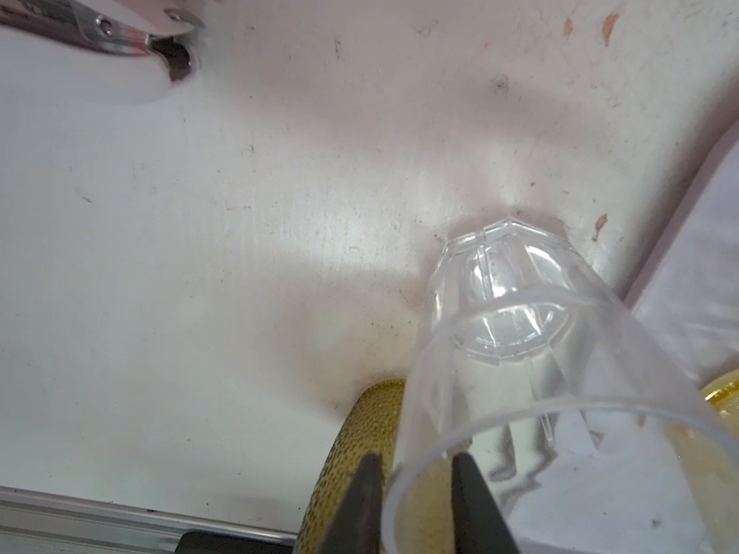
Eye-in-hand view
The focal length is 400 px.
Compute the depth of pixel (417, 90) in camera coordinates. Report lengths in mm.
128 mm
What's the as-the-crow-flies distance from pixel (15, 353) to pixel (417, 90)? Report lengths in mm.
227 mm
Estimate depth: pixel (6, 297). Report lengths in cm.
20.1 cm
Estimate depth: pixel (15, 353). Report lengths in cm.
22.0 cm
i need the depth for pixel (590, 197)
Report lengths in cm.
13.6 cm
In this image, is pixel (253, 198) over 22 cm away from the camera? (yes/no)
No
